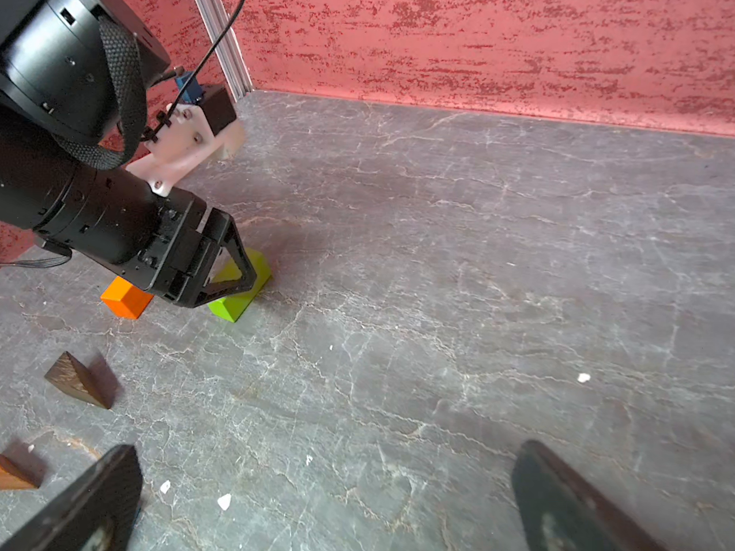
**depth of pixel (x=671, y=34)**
378 millimetres

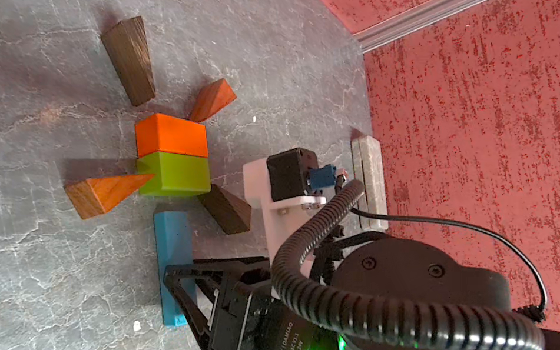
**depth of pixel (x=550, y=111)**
803 millimetres

